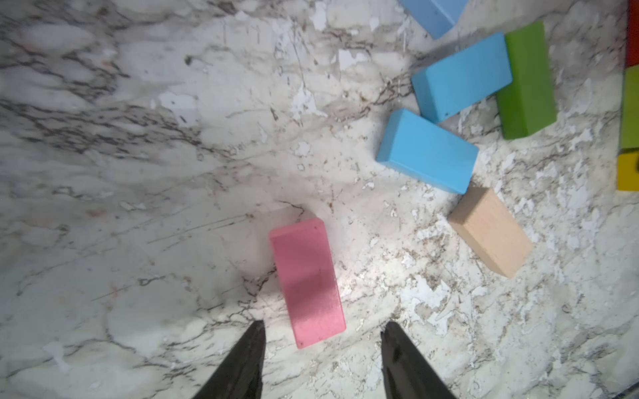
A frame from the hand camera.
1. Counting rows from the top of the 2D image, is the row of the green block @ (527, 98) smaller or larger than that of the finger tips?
Smaller
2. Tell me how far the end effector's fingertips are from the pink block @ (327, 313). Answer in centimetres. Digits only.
2.2
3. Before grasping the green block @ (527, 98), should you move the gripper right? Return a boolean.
True
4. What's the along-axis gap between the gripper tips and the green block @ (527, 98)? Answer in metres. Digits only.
0.092
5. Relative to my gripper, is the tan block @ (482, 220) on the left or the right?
right
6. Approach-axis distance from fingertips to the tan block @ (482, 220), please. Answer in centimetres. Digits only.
6.3
